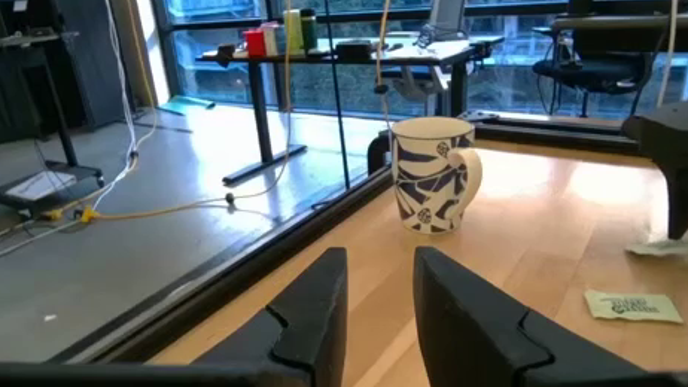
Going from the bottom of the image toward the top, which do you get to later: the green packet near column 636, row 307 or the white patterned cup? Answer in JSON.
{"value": "the white patterned cup"}

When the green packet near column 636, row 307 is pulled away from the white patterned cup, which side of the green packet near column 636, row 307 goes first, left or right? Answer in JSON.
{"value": "right"}

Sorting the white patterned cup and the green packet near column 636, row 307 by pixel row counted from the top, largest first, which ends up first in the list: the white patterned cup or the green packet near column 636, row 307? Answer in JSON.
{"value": "the green packet"}

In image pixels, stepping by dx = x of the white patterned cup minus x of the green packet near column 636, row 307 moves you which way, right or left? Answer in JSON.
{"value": "left"}

